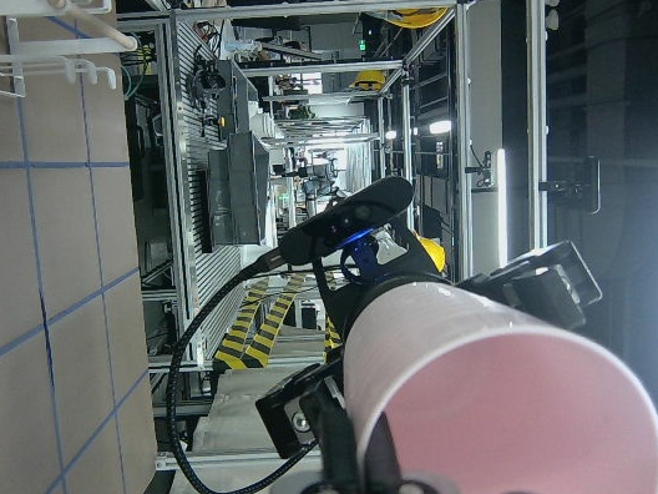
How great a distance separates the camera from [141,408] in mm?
1297

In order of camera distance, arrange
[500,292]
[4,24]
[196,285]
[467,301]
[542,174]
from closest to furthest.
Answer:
[467,301], [500,292], [4,24], [542,174], [196,285]

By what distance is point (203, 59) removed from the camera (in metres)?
2.16

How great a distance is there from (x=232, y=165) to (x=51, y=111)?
3.683 ft

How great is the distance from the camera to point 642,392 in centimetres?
14.2

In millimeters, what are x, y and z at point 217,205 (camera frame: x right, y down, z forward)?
(-396, -148, 2037)

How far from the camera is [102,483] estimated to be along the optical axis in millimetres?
1056

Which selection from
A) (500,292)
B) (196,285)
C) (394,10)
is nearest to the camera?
(500,292)

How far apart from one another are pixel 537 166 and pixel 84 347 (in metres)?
1.16

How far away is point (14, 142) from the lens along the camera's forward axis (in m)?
0.79

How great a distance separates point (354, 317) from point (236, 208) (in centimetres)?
176.9

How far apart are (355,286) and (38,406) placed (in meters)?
0.69

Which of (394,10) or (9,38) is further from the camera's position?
(394,10)

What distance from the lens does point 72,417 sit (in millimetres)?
941

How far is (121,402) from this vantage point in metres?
1.17

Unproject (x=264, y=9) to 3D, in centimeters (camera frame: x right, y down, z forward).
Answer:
(-20.3, -75.1, 181.1)

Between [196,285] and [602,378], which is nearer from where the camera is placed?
[602,378]

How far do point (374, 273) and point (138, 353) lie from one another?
1083 millimetres

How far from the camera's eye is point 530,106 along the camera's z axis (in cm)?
145.5

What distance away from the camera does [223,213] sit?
80.34 inches

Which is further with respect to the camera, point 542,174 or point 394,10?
point 394,10

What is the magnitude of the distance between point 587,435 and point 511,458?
1.32 inches

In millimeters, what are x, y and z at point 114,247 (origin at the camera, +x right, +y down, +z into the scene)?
(-439, 1, 1165)
